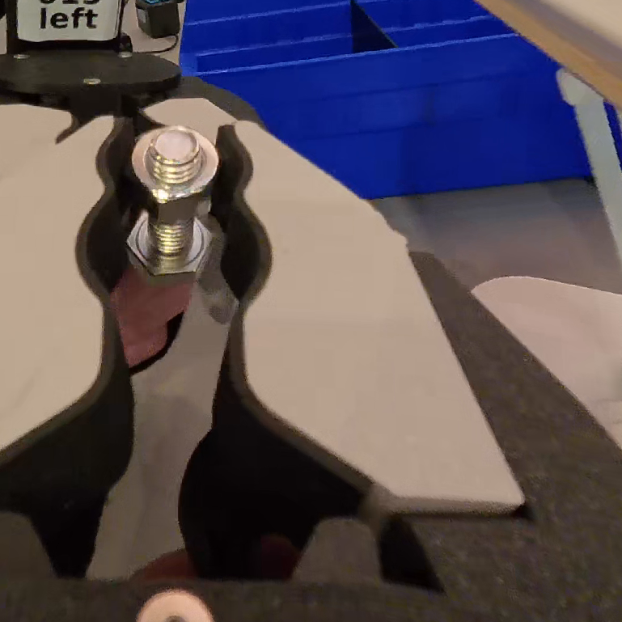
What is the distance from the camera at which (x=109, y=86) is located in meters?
0.197

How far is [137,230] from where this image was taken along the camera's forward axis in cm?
13.0

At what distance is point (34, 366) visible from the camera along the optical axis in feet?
0.235

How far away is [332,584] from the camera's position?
0.062 metres

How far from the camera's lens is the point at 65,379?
0.072 metres

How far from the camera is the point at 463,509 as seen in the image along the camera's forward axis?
7.1cm

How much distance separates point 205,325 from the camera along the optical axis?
0.335 meters

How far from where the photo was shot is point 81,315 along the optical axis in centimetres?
7.8

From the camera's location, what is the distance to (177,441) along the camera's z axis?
0.921 feet
